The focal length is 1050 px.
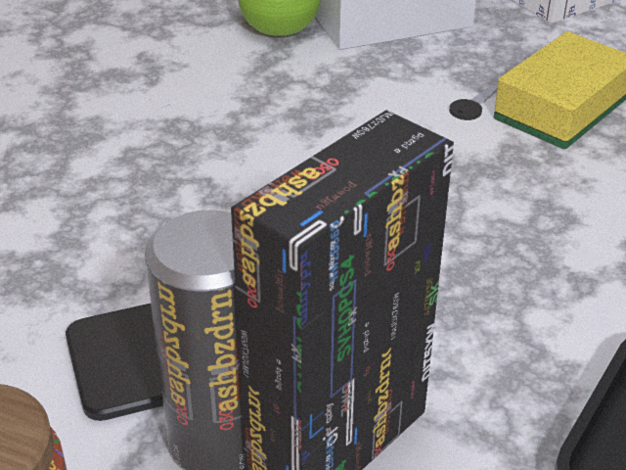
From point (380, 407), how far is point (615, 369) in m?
0.134

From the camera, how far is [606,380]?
1.803ft

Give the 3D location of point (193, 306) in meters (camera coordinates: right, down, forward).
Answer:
(-0.051, 0.030, 0.447)

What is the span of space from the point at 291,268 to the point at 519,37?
53.6 cm

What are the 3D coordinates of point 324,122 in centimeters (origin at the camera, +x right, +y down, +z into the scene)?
(0.8, -8.2, 77.5)

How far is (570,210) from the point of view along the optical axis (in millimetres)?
696

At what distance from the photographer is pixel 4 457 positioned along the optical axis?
0.412 meters

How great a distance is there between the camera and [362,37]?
0.857 m

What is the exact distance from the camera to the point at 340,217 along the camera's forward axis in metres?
0.408

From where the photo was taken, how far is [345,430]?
49.4cm

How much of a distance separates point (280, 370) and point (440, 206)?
0.101 meters

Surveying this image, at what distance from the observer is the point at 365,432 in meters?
0.512

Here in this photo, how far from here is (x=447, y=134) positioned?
764 mm

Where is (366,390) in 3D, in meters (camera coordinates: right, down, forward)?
(0.025, 0.072, 0.492)

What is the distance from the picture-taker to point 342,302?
43.7 cm
